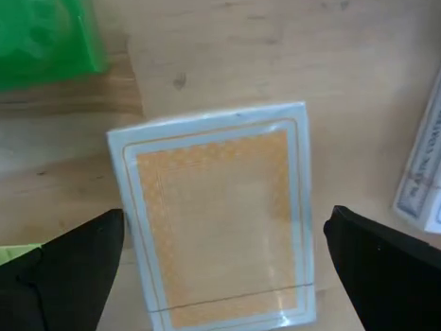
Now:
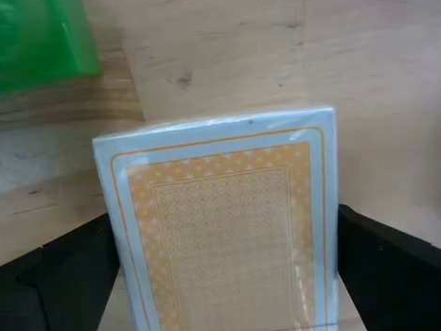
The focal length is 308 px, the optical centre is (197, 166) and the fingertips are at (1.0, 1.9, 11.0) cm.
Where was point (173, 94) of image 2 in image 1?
[170, 92]
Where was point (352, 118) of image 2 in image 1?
[316, 119]
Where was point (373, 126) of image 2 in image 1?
[334, 126]
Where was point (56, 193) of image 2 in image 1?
[61, 175]
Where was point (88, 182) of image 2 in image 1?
[92, 167]
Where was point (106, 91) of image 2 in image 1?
[111, 88]
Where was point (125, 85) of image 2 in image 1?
[128, 83]
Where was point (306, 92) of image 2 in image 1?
[280, 94]
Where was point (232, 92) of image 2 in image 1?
[220, 92]
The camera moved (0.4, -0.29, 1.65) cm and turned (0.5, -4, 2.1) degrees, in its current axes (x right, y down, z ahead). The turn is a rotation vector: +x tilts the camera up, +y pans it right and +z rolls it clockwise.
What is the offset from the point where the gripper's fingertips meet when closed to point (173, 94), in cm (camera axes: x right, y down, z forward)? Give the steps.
Same point in image 1: (170, 92)
Lens distortion: small
Without the rotation = (170, 92) rotated by (-0.5, 4, -2.1) degrees = (189, 96)
Shift in x = 189 − 173 = 16 px
Pixels from centre = 189 − 197 = -8 px
Depth = (focal length × move right − pixels from centre × move ahead) ÷ shift = (308 × 0.4 − (-8) × 1.65) ÷ 16 = (123.2 − (-13.2)) ÷ 16 = 136.4 ÷ 16 = 8.5 cm
Right of the camera = (x − centre x) × depth ÷ focal length = (173 − 197) × 8.5 ÷ 308 = -0.7 cm
Down from the camera = (y − centre y) × depth ÷ focal length = (94 − 166) × 8.5 ÷ 308 = -2.0 cm
Offset = (right, down, depth) − fingertips = (-0.7, -2.0, 8.5) − (1.0, 1.9, 11.0) = (-1.7, -3.9, -2.5) cm
Would the fingertips close on that exact spot? no
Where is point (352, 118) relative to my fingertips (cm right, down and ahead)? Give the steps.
Same point in image 1: (316, 119)
Lens distortion: small, but there's too little parallax to triangulate reliably
Estimated depth ≈ 9.4 cm
Right of the camera = (x − centre x) × depth ÷ focal length = (352 − 197) × 9.4 ÷ 308 = 4.7 cm
Down from the camera = (y − centre y) × depth ÷ focal length = (118 − 166) × 9.4 ÷ 308 = -1.5 cm
Offset = (right, down, depth) − fingertips = (4.7, -1.5, 9.4) − (1.0, 1.9, 11.0) = (3.7, -3.4, -1.6) cm
Would the fingertips close on that exact spot? no
